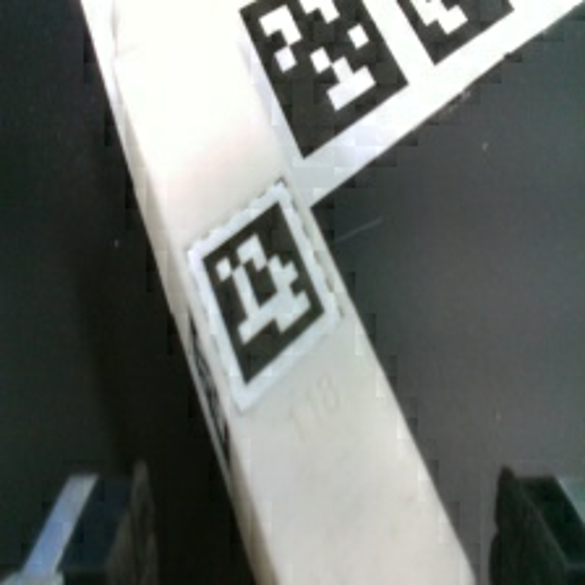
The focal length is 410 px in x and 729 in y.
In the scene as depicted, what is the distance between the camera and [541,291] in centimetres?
13.3

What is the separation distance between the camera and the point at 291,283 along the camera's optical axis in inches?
3.52

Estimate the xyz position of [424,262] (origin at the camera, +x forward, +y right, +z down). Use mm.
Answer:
(132, 41, -5)

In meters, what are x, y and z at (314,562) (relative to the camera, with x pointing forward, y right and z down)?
(0.071, 0.003, 0.027)

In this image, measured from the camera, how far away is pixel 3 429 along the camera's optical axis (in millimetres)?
103

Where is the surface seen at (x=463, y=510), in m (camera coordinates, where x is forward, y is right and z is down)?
(0.108, 0.043, 0.033)

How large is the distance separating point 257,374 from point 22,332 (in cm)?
7.3

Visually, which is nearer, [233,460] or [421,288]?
[233,460]

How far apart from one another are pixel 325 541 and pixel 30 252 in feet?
0.327

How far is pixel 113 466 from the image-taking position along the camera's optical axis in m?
0.103

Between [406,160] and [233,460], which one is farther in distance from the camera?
[406,160]

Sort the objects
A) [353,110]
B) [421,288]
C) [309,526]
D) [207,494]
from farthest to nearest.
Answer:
[353,110] → [421,288] → [207,494] → [309,526]

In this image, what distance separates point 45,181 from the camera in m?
0.128

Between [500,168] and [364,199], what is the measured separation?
0.170ft

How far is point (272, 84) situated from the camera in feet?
0.495

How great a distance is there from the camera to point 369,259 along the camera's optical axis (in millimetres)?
131

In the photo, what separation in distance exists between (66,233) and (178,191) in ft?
0.163

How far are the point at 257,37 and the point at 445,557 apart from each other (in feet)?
0.408

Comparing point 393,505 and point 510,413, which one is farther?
point 510,413

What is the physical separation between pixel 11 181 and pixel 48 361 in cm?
4.0

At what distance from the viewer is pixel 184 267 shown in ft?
0.291

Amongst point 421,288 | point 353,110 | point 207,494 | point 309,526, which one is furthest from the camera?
point 353,110

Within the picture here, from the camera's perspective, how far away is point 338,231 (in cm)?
13.3
